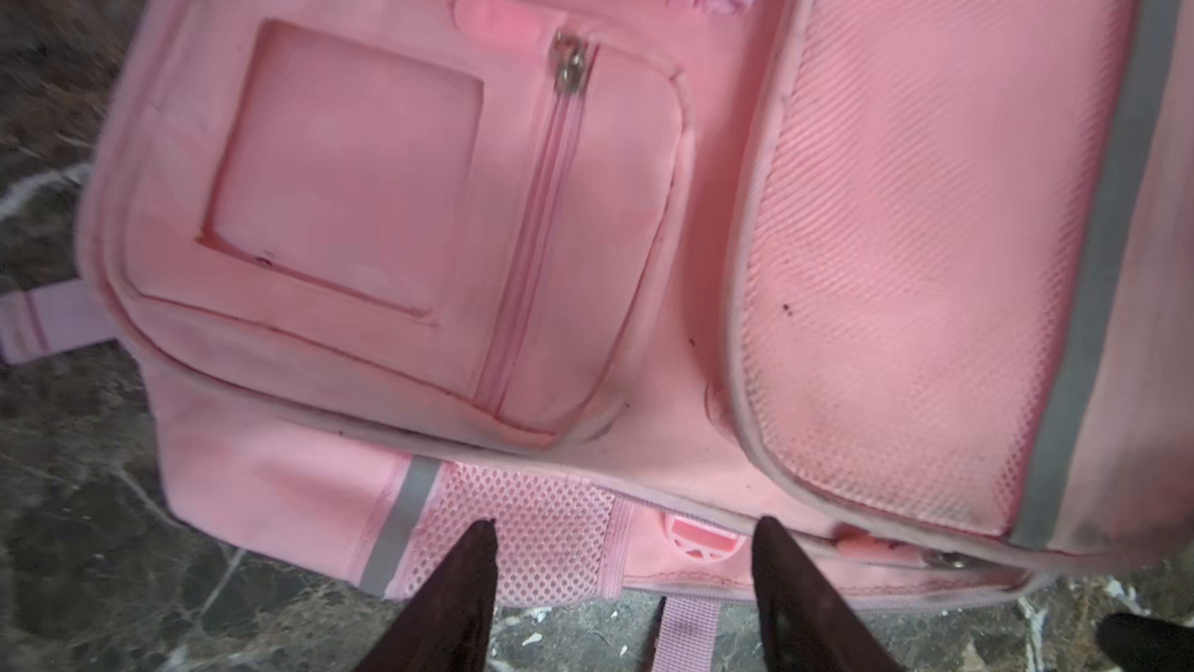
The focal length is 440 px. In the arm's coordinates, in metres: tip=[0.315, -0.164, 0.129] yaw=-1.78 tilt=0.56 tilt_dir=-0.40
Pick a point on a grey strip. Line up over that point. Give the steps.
Grey strip: pixel (1088, 344)
Going straight down, the gripper lands at: (600, 483)
Gap right in the image: about 0.125 m
Gap up in the image: about 0.039 m
Image right, in the arm's axes = (cos(yaw), sin(yaw)) = (cos(-1.78), sin(-1.78)) = (-0.208, -0.978)
Image up, in the arm's axes = (-sin(yaw), cos(yaw)) = (0.978, -0.208)
Move = gap right * image right + gap up * image up = 0.125 * (-0.208, -0.978) + 0.039 * (0.978, -0.208) = (0.012, -0.130) m
Goal = tip + move = (0.315, -0.164) + (0.012, -0.130) = (0.327, -0.294) m
Length of the move = sqrt(0.012^2 + (-0.130)^2) = 0.131 m
Already lined up (within 0.02 m)? 0.131 >= 0.02, so no
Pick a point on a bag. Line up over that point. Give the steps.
Bag: pixel (591, 261)
Going straight down, the gripper lands at: (600, 483)
Gap right in the image: about -0.004 m
Gap up in the image: about 0.061 m
Image right, in the arm's axes = (cos(yaw), sin(yaw)) = (cos(-1.78), sin(-1.78)) = (-0.208, -0.978)
Image up, in the arm's axes = (-sin(yaw), cos(yaw)) = (0.978, -0.208)
Move = gap right * image right + gap up * image up = -0.004 * (-0.208, -0.978) + 0.061 * (0.978, -0.208) = (0.060, -0.009) m
Goal = tip + move = (0.315, -0.164) + (0.060, -0.009) = (0.375, -0.173) m
Length of the move = sqrt(0.060^2 + (-0.009)^2) = 0.061 m
Already lined up (within 0.02 m)? 0.061 >= 0.02, so no
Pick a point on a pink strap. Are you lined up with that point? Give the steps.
Pink strap: pixel (688, 627)
Going straight down, the gripper lands at: (600, 483)
Gap right in the image: about 0.048 m
Gap up in the image: about -0.087 m
Image right, in the arm's axes = (cos(yaw), sin(yaw)) = (cos(-1.78), sin(-1.78)) = (-0.208, -0.978)
Image up, in the arm's axes = (-sin(yaw), cos(yaw)) = (0.978, -0.208)
Move = gap right * image right + gap up * image up = 0.048 * (-0.208, -0.978) + (-0.087) * (0.978, -0.208) = (-0.095, -0.029) m
Goal = tip + move = (0.315, -0.164) + (-0.095, -0.029) = (0.220, -0.193) m
Length of the move = sqrt((-0.095)^2 + (-0.029)^2) = 0.099 m
Lined up (within 0.02 m)? 0.099 >= 0.02, so no
